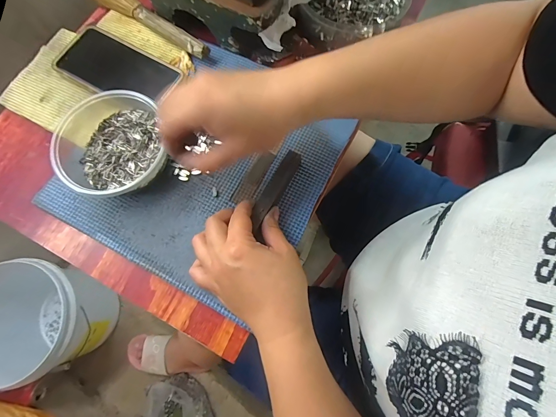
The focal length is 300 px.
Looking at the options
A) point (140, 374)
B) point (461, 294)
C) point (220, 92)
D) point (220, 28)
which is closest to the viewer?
point (461, 294)

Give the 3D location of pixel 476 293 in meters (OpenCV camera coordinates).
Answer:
(0.122, 0.052, 0.187)

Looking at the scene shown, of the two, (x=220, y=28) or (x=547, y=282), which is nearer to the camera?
(x=547, y=282)

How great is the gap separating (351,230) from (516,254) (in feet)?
1.03

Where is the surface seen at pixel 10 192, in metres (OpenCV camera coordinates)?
(-0.308, -0.019, 0.349)

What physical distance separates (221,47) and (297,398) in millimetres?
395

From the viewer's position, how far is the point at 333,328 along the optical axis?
1.470ft

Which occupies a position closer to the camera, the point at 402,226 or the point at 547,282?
the point at 547,282

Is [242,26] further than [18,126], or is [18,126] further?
[18,126]

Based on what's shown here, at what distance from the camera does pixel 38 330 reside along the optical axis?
887mm

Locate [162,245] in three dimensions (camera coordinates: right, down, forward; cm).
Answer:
(-12.0, 3.9, 31.6)

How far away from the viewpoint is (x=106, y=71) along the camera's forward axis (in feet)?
1.21

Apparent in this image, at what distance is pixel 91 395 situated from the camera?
892 mm

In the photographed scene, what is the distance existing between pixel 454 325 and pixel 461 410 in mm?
46

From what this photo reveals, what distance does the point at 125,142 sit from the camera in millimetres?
326

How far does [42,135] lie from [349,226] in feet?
1.43

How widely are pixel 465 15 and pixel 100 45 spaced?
1.309 feet

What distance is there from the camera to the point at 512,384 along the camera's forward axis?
15.4 centimetres

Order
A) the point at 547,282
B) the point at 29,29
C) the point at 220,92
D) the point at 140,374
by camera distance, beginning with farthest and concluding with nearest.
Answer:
the point at 140,374, the point at 29,29, the point at 220,92, the point at 547,282

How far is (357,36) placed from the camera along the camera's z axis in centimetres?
36.1

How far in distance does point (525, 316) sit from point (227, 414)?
2.996 ft

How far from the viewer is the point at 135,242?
317 mm

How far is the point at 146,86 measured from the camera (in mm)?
362
